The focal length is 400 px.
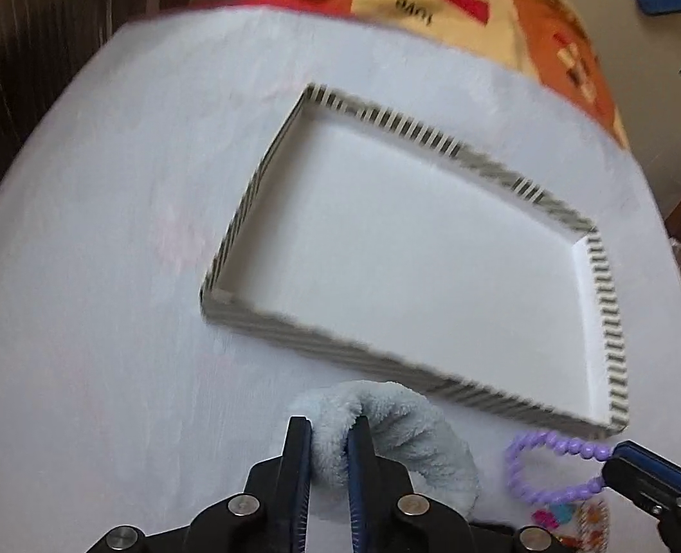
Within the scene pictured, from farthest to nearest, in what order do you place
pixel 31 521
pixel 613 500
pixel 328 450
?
1. pixel 613 500
2. pixel 31 521
3. pixel 328 450

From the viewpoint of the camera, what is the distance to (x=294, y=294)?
0.250 metres

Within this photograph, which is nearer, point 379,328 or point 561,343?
point 379,328

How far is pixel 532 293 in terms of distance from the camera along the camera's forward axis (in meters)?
0.325

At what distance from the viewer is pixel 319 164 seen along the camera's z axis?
1.042 ft

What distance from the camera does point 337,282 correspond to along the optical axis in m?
0.264

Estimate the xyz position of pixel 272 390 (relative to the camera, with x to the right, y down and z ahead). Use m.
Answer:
(-0.039, 0.064, 0.214)

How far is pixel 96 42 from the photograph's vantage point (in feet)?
1.417

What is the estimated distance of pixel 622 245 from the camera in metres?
0.444

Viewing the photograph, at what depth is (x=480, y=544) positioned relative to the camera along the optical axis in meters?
0.063

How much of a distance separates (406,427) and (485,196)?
0.989 ft

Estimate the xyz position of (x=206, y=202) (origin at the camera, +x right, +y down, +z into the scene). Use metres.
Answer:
(-0.094, -0.054, 0.266)

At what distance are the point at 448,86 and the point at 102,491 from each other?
0.467 meters

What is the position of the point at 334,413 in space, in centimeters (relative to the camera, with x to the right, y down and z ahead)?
(-0.2, 4.1, 11.4)

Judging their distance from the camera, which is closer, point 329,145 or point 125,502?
point 125,502

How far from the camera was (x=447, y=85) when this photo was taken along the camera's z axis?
0.391 meters

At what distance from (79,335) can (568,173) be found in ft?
1.729

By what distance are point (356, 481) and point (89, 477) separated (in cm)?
16.2

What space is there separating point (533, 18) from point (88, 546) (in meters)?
0.826

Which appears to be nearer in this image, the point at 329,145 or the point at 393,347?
the point at 393,347

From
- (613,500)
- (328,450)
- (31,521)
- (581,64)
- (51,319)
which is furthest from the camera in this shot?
(581,64)

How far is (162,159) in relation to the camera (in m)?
0.274

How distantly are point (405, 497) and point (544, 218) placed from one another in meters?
0.382
